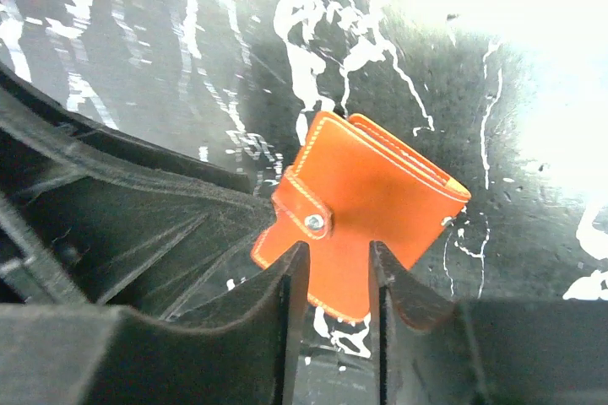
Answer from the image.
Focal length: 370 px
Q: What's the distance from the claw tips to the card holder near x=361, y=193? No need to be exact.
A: 39 mm
